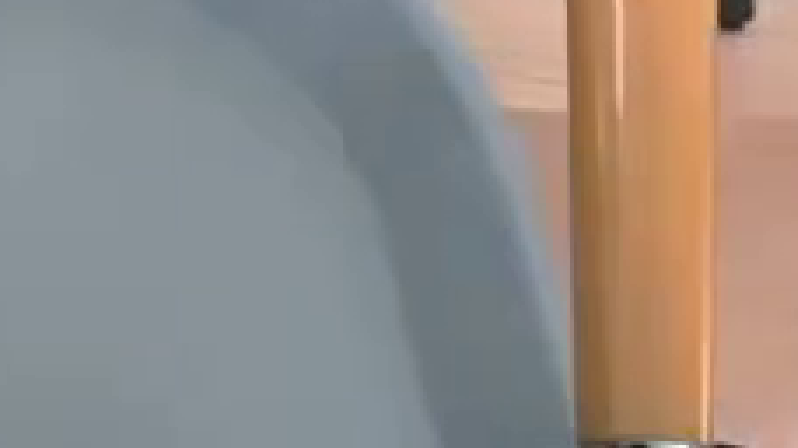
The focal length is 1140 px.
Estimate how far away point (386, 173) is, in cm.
20.1
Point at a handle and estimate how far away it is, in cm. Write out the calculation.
Position in the image: (663, 267)
Endpoints: (572, 57), (712, 57)
Apparent span = 712 - 572 = 140 px
Actual span ≈ 1.2 cm
Distance = focal length * actual span / apparent span = 1140 * 1.2 / 140 = 9.8 cm
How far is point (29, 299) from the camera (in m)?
0.156
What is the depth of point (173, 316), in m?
0.170
